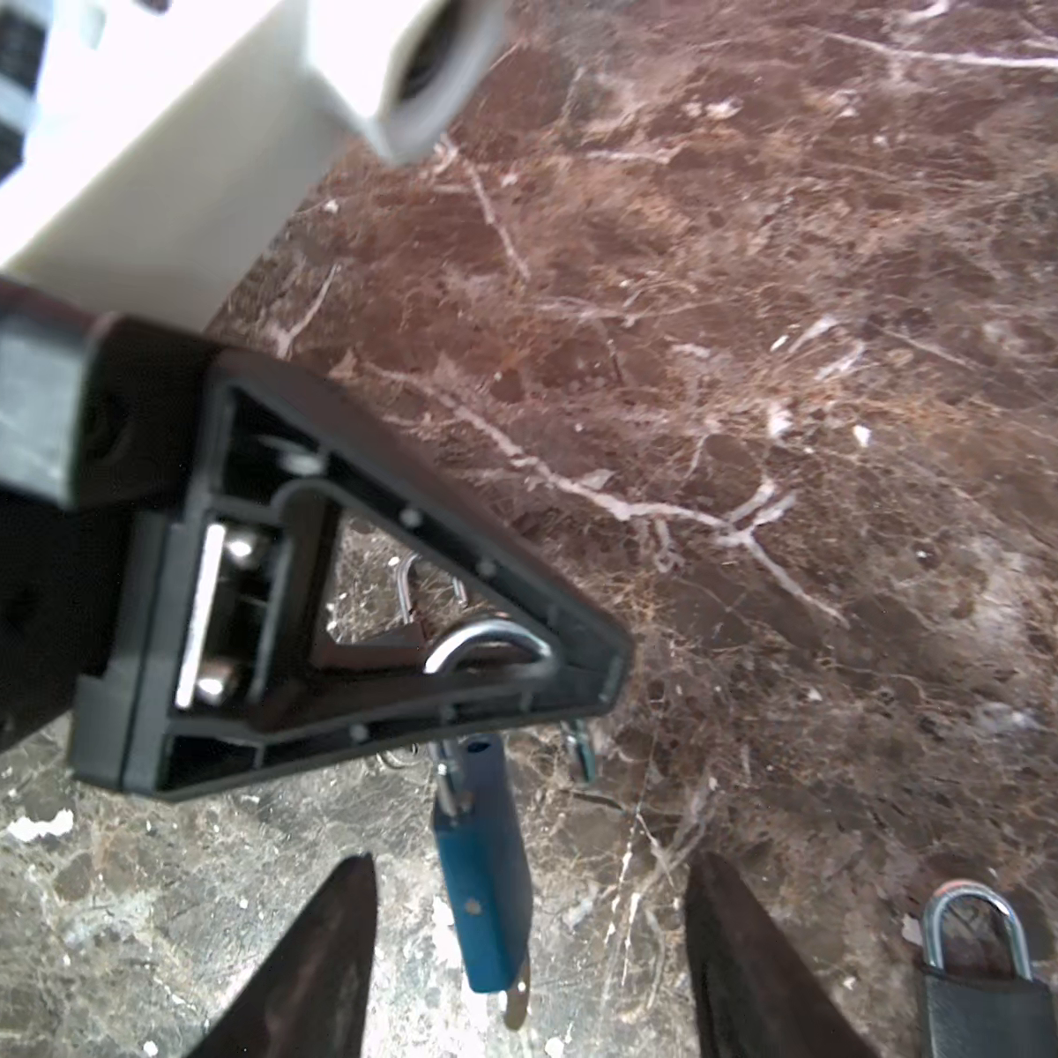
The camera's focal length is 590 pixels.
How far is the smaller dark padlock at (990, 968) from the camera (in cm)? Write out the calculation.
True size ≈ 2.9 cm
Opposite edges: (923, 970), (1031, 968)
Apparent size = sqrt((1031 - 923)^2 + (970 - 968)^2) = 108 px
Depth = focal length * true size / apparent size = 590 * 2.9 / 108 = 15.8 cm
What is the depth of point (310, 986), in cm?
6.7
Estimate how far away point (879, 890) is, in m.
0.184
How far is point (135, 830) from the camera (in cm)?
23.7
